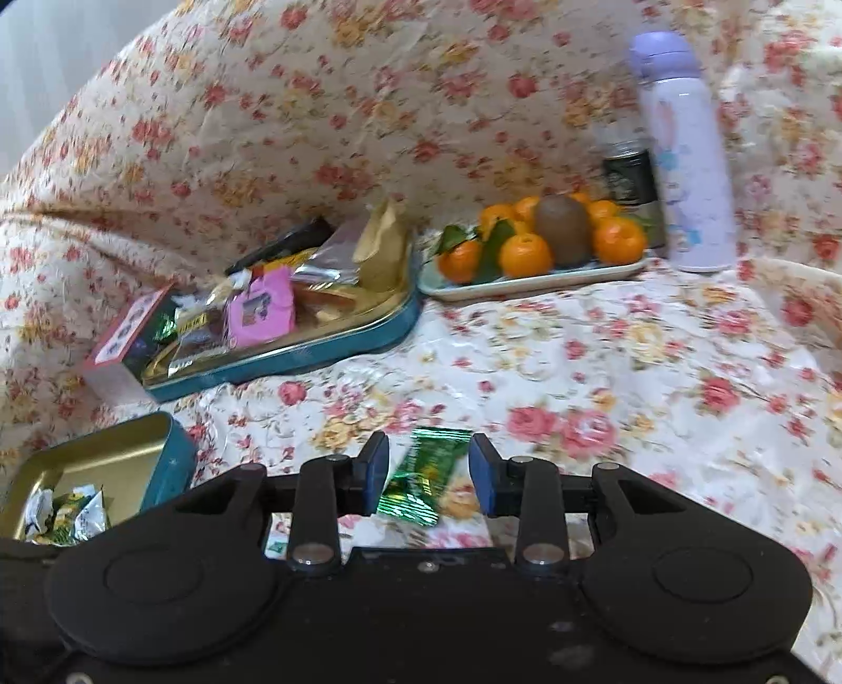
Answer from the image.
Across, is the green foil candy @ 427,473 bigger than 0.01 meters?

Yes.

